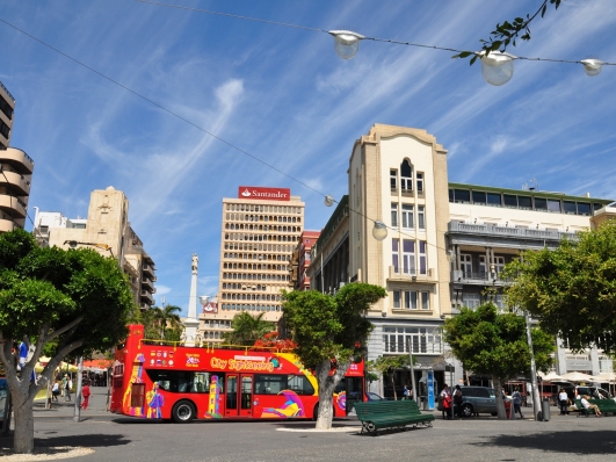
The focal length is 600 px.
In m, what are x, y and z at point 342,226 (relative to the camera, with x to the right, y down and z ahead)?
(3.72, -0.43, 63.86)

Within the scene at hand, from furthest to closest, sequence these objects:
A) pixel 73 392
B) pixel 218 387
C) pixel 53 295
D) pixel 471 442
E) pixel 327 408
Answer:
pixel 73 392
pixel 218 387
pixel 327 408
pixel 471 442
pixel 53 295

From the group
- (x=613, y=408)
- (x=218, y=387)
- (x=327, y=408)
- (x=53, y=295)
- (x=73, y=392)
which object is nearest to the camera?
(x=53, y=295)

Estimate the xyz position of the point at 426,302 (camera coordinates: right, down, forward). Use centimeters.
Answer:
(1022, 616, 5162)

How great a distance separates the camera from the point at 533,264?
16485mm

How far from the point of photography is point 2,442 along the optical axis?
1658cm

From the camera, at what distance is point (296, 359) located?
28.4 m

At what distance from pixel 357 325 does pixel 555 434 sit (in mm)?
7728

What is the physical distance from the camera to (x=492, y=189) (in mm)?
59240

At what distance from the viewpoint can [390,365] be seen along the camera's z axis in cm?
4421

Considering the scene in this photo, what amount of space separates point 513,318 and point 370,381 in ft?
60.0

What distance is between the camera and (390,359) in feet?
150

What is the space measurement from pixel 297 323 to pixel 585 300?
10.2 metres

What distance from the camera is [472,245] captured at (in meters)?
54.0

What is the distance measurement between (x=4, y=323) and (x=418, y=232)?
1705 inches

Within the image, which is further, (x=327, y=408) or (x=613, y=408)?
(x=613, y=408)

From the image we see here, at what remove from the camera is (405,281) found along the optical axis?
51054mm

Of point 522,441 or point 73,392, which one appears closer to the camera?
point 522,441

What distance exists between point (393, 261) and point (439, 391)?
11.8 m

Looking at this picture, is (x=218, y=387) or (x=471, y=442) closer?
(x=471, y=442)

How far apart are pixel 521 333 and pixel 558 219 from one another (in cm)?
3224

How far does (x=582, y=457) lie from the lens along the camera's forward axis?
12614 millimetres

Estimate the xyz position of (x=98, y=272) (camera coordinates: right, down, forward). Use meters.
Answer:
(-5.09, 1.00, 14.60)
